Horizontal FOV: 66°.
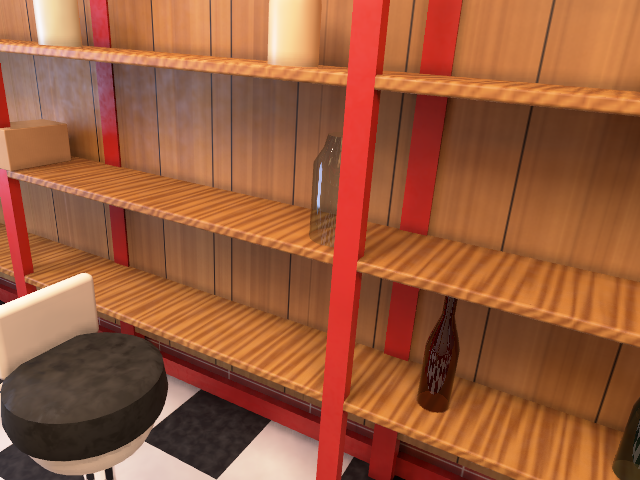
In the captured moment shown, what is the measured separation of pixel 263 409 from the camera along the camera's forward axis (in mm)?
2453

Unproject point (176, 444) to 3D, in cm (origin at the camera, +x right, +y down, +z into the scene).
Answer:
(-66.2, 94.4, 229.0)

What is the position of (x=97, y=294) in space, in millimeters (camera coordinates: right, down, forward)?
(-1012, 248, 2257)

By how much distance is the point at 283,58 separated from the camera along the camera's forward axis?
1.48m

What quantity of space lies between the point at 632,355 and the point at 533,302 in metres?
0.51

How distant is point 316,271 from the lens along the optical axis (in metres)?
2.01

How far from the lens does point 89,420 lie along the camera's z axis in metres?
1.25

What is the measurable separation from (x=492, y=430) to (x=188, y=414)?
4.997ft

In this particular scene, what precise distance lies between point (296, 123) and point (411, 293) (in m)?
0.76

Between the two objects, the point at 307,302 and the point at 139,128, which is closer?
the point at 307,302

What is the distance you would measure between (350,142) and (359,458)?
1.53 m

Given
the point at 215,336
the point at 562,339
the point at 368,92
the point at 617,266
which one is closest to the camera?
the point at 368,92

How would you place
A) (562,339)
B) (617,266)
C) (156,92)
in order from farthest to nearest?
1. (156,92)
2. (562,339)
3. (617,266)

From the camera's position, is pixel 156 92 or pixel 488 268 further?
pixel 156 92

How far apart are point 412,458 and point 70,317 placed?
1497 millimetres

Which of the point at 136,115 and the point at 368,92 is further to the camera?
the point at 136,115

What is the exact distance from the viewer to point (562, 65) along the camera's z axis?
4.596ft

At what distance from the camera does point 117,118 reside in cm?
228.3

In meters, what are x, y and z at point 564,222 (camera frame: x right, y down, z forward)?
(0.748, -0.054, 1.518)

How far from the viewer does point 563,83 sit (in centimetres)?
141.2

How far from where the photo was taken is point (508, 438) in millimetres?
1561

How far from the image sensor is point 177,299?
2.26 metres

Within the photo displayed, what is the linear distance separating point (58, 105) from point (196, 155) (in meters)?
0.88
